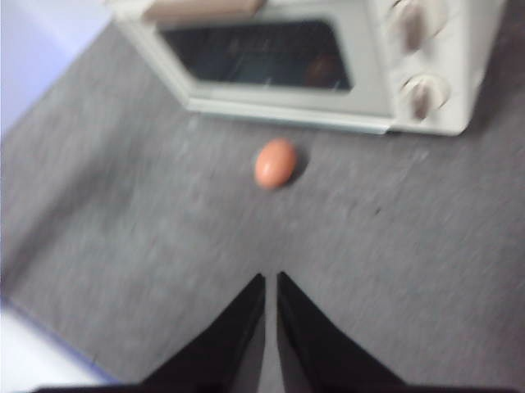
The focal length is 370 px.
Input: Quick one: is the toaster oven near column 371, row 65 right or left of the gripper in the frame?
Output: right
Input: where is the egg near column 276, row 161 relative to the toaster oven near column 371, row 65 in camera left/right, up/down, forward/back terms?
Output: left 8.1 centimeters, down 7.6 centimeters, forward 7.9 centimeters
